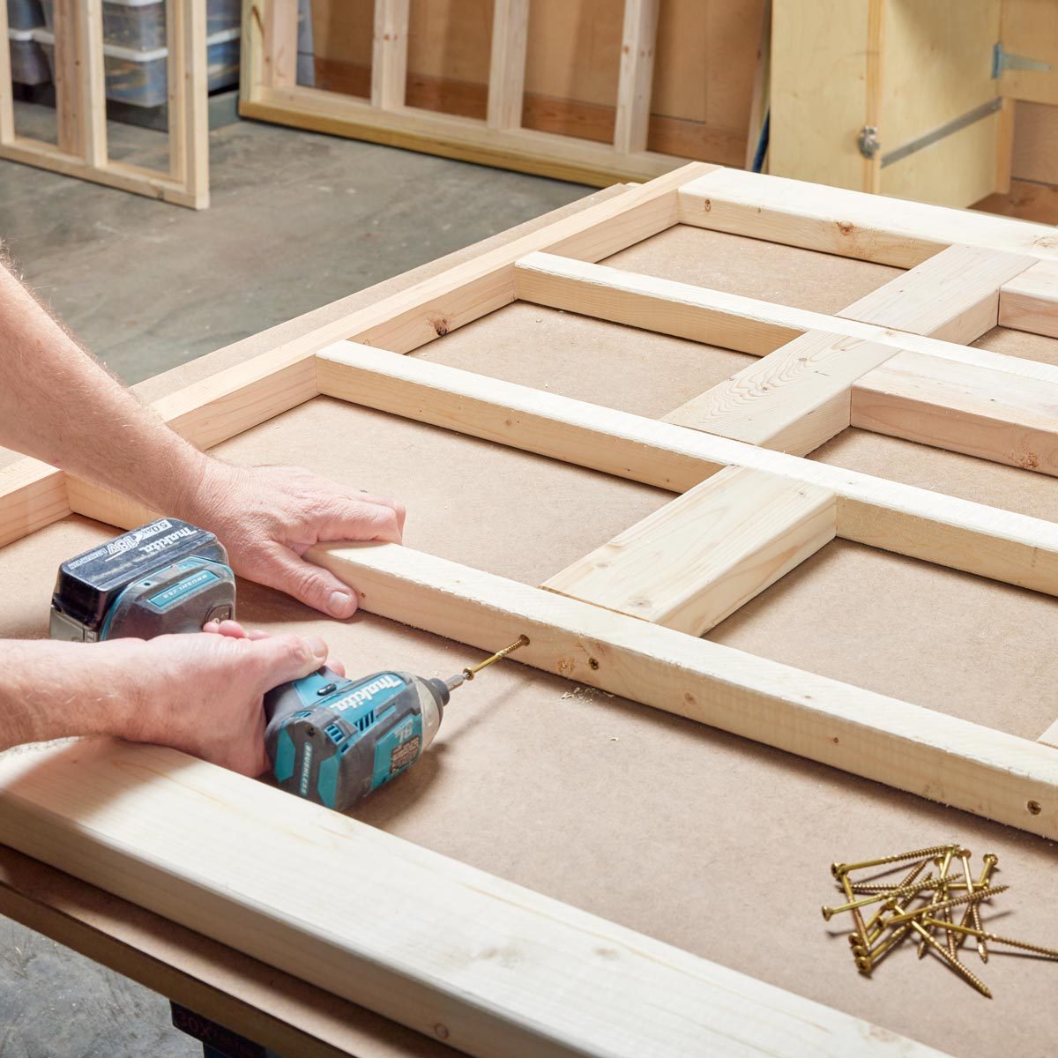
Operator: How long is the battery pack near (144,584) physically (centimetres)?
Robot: roughly 10.6 centimetres
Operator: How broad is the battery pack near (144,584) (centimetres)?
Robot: roughly 6.3 centimetres
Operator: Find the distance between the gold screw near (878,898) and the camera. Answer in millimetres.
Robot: roughly 1122 millimetres
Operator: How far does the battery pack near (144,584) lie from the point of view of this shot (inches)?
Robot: roughly 48.6 inches
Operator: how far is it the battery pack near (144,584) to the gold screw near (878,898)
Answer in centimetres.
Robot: roughly 45.8 centimetres
